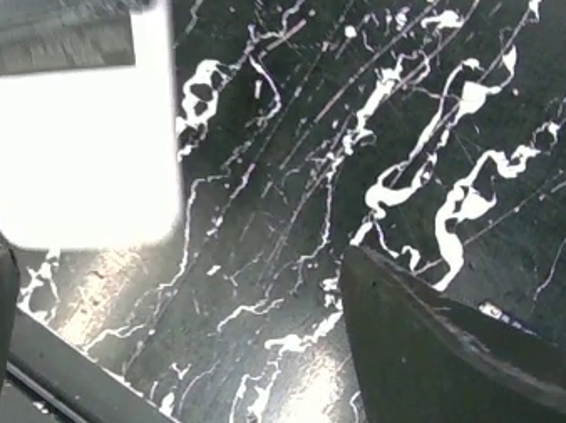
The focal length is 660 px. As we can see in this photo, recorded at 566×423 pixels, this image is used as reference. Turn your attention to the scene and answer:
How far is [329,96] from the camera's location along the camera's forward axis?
0.399 meters

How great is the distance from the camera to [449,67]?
0.392 metres

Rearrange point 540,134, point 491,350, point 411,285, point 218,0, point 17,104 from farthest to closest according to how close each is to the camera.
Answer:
point 218,0, point 540,134, point 17,104, point 411,285, point 491,350

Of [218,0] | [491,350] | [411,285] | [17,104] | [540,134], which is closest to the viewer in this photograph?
[491,350]

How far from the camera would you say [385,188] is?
0.392 meters

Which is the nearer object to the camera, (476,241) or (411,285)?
(411,285)

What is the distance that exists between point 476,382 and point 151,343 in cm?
33.8

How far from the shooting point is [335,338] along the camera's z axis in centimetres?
39.0

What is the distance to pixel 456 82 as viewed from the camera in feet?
1.284

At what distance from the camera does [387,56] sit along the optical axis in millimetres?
397

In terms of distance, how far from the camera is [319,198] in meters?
0.396

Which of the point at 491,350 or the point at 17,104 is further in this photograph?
the point at 17,104

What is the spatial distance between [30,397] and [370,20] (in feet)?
1.042

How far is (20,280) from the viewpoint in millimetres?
415

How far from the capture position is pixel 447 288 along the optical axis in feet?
1.263

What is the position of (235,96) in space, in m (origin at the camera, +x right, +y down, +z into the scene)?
(-0.030, -0.072, 0.406)

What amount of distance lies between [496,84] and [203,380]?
243 millimetres

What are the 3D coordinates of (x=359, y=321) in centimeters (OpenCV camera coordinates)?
(1.5, 2.3, 14.0)

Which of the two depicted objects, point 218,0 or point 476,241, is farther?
point 218,0

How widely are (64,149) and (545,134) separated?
11.66 inches

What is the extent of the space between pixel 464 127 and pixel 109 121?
0.267 metres

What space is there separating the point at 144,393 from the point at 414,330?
32.6cm

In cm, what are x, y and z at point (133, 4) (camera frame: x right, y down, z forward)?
(-3.6, -4.9, 15.1)
